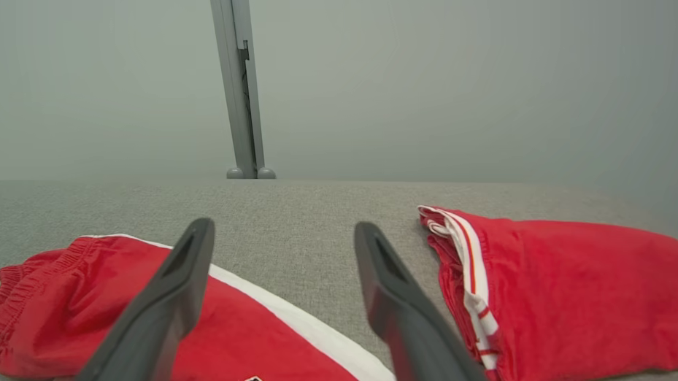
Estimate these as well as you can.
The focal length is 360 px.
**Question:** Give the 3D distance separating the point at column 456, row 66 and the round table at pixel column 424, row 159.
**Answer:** I don't see a round table.

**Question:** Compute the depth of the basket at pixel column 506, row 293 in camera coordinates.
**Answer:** I can't see the basket here.

**Question:** For my depth test, please say which of the point at column 252, row 303 and the point at column 384, row 278 is the farther object.
**Answer:** the point at column 252, row 303

